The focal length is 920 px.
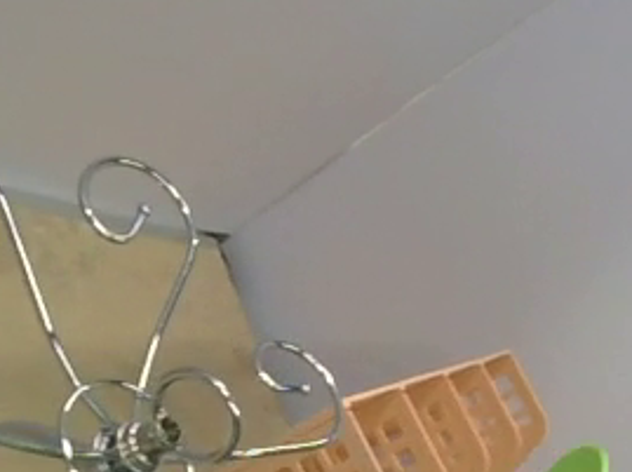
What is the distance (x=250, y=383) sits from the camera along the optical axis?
0.980m

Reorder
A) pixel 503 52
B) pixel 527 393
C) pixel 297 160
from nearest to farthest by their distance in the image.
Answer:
pixel 527 393 < pixel 503 52 < pixel 297 160

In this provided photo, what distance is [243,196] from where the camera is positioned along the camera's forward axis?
3.467 ft

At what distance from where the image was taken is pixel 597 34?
0.913 metres

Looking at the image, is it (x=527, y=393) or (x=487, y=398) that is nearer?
(x=487, y=398)

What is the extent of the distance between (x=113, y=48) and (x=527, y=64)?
419 millimetres

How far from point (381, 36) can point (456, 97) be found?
0.444 feet

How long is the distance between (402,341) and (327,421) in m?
0.449

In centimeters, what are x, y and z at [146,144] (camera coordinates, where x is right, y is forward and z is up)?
(-16.2, 89.7, 8.5)

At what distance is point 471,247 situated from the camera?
0.955 meters

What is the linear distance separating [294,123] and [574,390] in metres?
0.391

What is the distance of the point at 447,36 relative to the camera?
935mm

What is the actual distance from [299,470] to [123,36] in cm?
39.4

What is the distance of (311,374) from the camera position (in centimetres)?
102.4

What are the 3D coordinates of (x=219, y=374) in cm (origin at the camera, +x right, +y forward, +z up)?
(-10.1, 94.3, -14.5)

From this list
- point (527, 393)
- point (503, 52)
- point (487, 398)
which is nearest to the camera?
point (487, 398)

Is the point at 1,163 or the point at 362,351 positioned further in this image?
the point at 362,351

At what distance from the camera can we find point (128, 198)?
37.82 inches

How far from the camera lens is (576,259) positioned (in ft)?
2.923

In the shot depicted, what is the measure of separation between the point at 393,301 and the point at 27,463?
1.477ft

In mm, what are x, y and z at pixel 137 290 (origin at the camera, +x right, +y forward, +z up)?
(-178, 914, -55)

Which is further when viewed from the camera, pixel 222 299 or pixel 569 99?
pixel 222 299

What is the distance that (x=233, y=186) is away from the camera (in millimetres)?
1032
